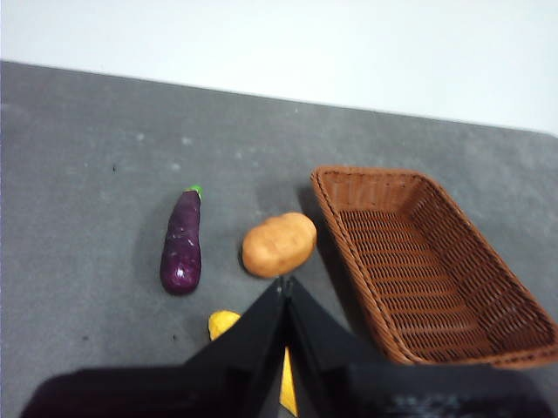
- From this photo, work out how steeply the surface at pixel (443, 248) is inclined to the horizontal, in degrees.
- Approximately 73 deg.
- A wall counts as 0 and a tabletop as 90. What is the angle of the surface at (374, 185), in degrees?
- Approximately 11 deg.
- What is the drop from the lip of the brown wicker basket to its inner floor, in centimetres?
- Approximately 6 centimeters.
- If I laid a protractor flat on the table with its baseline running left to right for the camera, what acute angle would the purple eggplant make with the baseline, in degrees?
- Approximately 83 deg.
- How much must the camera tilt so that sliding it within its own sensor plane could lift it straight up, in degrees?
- Approximately 39 deg.
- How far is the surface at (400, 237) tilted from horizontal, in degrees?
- Approximately 2 deg.
